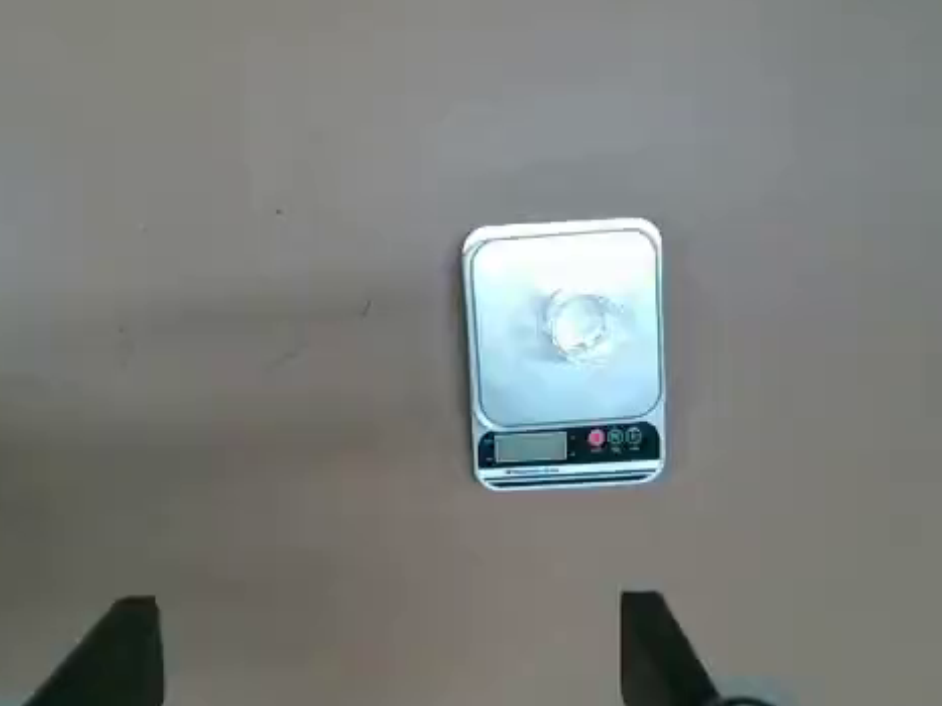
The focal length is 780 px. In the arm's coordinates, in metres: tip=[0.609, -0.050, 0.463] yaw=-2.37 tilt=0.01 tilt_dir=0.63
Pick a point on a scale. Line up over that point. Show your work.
Scale: at (561, 295)
Going straight down, the gripper lands at: (435, 328)
Offset right in the image ≈ 0.093 m
Offset up in the image ≈ 0.027 m
Image right, in the arm's axes = (cos(yaw), sin(yaw)) = (cos(-2.37), sin(-2.37)) = (-0.717, -0.697)
Image up, in the arm's axes = (-sin(yaw), cos(yaw)) = (0.697, -0.717)
Move = offset right × image right + offset up × image up = 0.093 × (-0.717, -0.697) + 0.027 × (0.697, -0.717) = (-0.048, -0.084) m
Goal = tip + move = (0.609, -0.050) + (-0.048, -0.084) = (0.561, -0.134) m
Distance to move = √((-0.048)² + (-0.084)²) = 0.097 m
Already lined up (within 0.02 m)? 0.097 ≥ 0.02, so no
